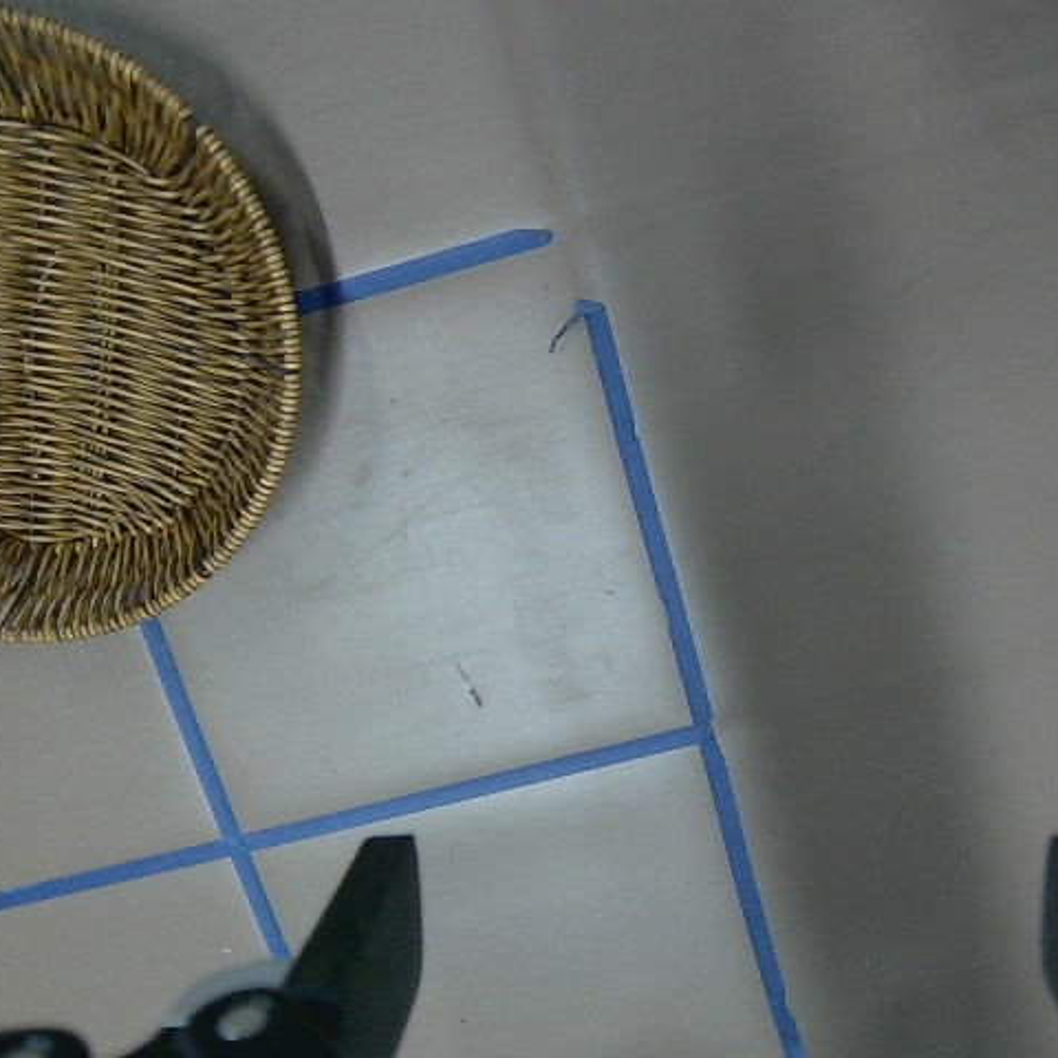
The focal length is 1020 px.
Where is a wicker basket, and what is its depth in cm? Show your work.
Pixel: (102, 285)
Endpoints: (106, 49), (106, 631)
Size in pixels = 631 − 49 = 582 px
Physical size ≈ 23.4 cm
Distance = focal length × physical size / size in pixels = 1020 × 23.4 / 582 = 41.0 cm
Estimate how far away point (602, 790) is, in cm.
49.2
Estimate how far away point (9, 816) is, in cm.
50.0
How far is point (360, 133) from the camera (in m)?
0.43
